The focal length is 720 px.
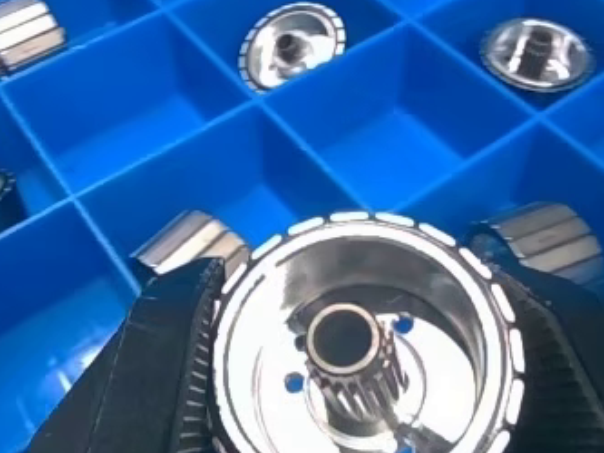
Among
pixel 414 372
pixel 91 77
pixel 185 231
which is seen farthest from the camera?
pixel 91 77

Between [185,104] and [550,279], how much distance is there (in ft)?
0.589

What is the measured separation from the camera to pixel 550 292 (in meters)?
0.083

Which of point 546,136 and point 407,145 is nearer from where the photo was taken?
point 546,136

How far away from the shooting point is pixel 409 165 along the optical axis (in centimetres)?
23.3

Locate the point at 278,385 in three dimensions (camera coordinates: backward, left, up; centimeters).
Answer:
(-8.5, 0.3, -1.9)

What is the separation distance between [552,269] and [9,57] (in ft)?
0.560

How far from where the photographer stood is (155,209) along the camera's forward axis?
0.203 m

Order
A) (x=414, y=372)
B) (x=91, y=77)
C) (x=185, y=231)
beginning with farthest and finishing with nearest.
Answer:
(x=91, y=77) → (x=185, y=231) → (x=414, y=372)

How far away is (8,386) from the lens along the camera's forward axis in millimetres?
189

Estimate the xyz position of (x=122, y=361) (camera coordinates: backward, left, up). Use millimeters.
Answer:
(-73, 19, -14)

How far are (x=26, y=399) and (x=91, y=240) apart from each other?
4.5 cm

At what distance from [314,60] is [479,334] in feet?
0.525

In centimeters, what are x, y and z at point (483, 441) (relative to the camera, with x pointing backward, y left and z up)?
(-7.7, -1.9, -2.2)

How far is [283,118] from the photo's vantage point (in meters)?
0.213

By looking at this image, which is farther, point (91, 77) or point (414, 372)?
point (91, 77)

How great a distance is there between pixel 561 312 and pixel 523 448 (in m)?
0.017

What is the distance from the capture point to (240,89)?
0.209 metres

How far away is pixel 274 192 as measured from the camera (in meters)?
0.223

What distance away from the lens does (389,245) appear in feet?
0.293

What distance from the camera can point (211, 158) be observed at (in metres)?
0.204

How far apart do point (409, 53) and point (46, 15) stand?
11.8cm

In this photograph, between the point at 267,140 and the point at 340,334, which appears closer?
the point at 340,334
